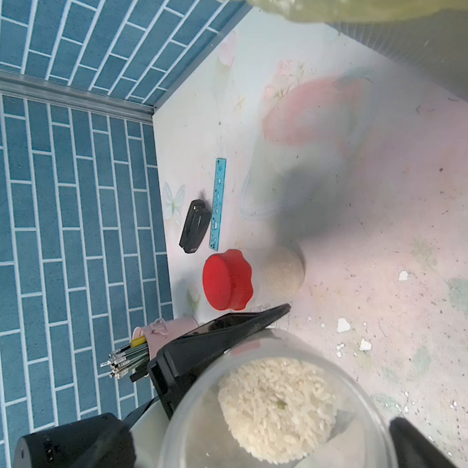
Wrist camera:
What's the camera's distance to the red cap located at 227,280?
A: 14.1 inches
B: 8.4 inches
A
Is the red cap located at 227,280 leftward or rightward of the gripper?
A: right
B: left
B
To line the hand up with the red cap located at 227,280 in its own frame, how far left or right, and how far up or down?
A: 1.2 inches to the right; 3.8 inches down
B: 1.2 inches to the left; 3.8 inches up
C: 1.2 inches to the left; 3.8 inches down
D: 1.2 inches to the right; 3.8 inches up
C
